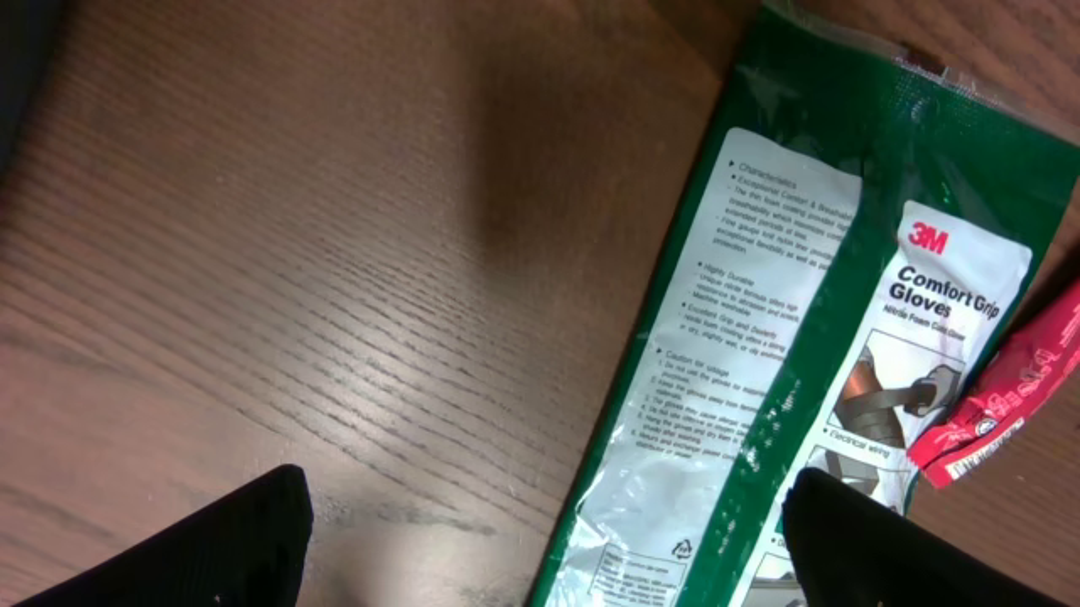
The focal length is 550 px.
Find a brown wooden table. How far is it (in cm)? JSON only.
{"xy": [306, 253], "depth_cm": 19.3}
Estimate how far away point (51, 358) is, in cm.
19.6
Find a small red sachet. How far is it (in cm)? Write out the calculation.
Position in the image: (1004, 388)
Endpoints: (987, 366), (1036, 410)
Apparent size = sqrt((1036 - 987)^2 + (410 - 366)^2) = 66 px
Actual size ≈ 2.4 cm
Distance from the camera = focal length * actual size / apparent size = 550 * 2.4 / 66 = 20.0 cm
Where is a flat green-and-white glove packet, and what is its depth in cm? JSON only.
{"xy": [760, 339], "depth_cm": 19.5}
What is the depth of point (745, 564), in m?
0.21
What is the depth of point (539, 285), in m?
0.20
